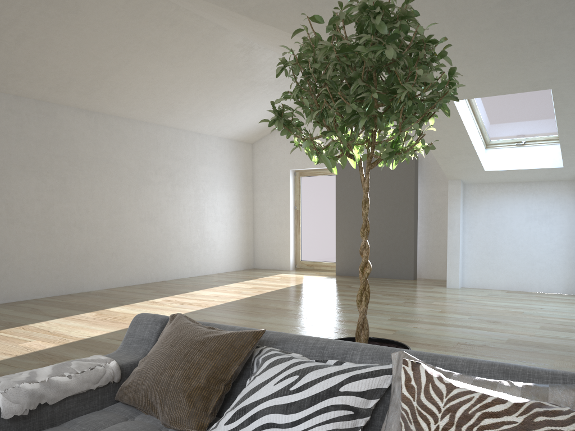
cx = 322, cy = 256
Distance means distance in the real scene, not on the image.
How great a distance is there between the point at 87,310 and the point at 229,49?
13.6 ft

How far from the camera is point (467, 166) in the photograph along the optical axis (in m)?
7.33

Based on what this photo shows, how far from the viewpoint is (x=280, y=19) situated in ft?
16.6

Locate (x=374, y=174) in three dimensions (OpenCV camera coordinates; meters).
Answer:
(0.97, -1.54, 9.27)

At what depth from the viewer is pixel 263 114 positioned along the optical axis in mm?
9765

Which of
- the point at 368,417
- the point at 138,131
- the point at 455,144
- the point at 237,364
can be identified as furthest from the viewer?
the point at 138,131

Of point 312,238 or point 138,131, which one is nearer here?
point 138,131

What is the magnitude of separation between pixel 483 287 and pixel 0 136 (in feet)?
23.6

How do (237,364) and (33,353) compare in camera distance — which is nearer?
(237,364)

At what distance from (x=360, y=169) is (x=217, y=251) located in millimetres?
8392

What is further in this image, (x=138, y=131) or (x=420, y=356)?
(x=138, y=131)

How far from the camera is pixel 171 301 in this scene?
6.74 m

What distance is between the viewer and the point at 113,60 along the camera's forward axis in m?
6.62

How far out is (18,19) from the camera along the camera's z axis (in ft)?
17.7

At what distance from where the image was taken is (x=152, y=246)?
28.7 feet

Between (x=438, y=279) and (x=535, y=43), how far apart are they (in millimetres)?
4981

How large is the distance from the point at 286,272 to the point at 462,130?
16.7ft

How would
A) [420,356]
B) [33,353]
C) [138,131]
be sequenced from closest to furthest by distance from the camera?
[420,356] → [33,353] → [138,131]

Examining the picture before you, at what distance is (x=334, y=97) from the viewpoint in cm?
204

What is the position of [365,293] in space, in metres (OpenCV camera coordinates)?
(0.19, 0.16, 2.13)

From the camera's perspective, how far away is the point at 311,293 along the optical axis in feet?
24.5

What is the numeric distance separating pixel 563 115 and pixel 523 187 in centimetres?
187

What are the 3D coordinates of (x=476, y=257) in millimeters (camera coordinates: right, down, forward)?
(2449, 8, 7902)
